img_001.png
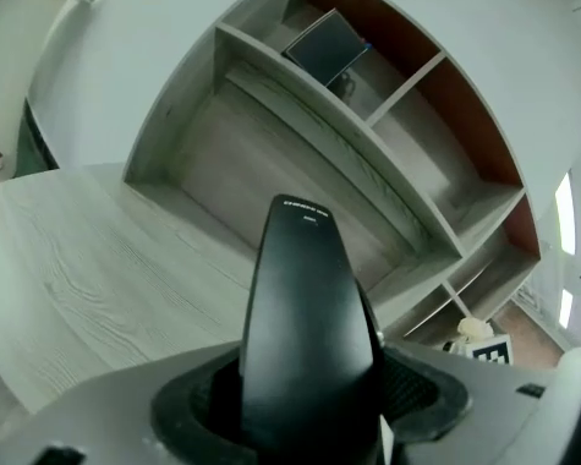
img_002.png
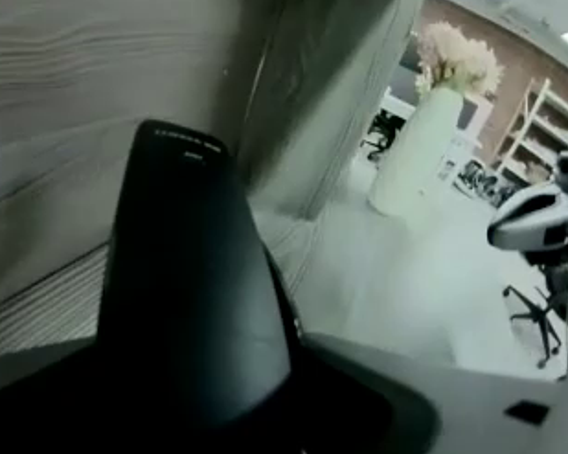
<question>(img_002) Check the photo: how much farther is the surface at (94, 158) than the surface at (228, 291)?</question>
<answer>0.059 m</answer>
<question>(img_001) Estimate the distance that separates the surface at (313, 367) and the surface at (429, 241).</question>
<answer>0.438 m</answer>
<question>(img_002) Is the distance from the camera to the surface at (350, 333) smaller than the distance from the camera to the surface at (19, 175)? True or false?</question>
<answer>False</answer>
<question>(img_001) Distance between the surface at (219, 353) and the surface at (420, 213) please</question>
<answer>0.397 m</answer>
